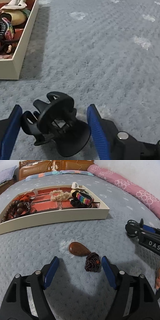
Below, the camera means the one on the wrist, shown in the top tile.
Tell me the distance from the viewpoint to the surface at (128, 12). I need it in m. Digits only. 0.331
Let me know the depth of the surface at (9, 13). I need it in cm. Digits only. 23.3
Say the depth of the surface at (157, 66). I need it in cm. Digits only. 20.7
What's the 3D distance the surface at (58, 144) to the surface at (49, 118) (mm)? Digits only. 25
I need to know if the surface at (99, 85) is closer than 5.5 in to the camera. no
